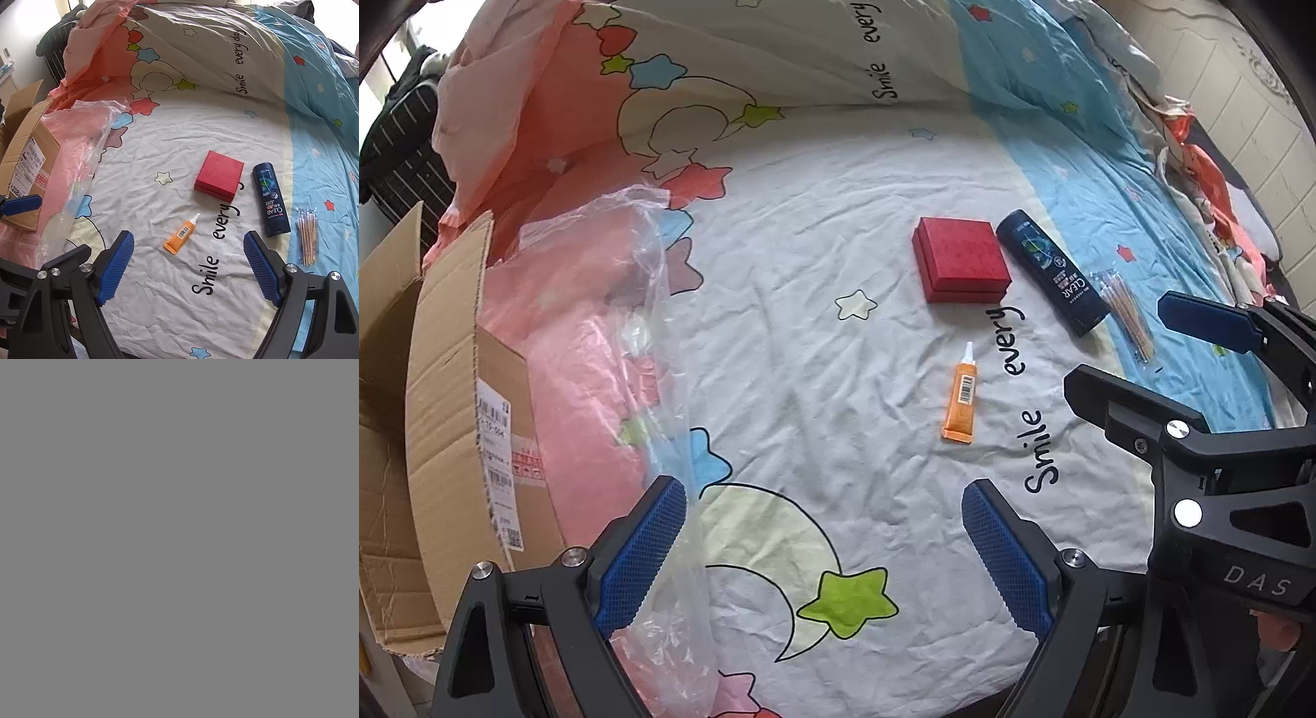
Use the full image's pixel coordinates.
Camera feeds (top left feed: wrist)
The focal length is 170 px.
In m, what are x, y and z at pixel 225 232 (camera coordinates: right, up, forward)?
(0.075, -0.087, 0.260)

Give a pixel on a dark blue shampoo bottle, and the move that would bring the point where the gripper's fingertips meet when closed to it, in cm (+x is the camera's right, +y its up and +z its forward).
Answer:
(270, 199), offset (14.6, 1.1, 12.8)

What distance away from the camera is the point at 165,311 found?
206 millimetres

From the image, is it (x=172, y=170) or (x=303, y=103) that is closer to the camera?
(x=172, y=170)

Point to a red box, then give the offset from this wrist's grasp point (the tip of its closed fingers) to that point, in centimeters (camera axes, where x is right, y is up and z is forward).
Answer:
[219,176], offset (5.8, 4.9, 14.5)

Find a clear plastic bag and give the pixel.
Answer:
(88, 143)

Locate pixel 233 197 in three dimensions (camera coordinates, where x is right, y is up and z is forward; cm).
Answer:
(8.7, -2.8, 26.4)

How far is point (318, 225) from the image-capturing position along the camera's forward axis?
24.5 centimetres

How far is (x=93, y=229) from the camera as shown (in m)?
0.274

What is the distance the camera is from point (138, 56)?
0.401 metres

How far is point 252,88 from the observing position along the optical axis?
38.2cm

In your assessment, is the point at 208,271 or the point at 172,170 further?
the point at 172,170

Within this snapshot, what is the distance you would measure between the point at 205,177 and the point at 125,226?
159 mm

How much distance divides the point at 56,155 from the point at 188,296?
451mm

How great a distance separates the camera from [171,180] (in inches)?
12.21

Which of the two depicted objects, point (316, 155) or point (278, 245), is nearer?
point (278, 245)

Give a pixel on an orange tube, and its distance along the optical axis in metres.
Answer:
[182,234], 0.253 metres

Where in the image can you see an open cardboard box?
[22, 155]

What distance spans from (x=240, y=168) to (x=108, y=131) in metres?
0.280

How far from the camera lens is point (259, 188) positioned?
0.279 metres

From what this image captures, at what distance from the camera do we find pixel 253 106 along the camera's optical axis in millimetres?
407

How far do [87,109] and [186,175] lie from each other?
0.308 m

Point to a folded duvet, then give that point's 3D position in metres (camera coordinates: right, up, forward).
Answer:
(215,50), at (0.087, 0.336, 0.336)
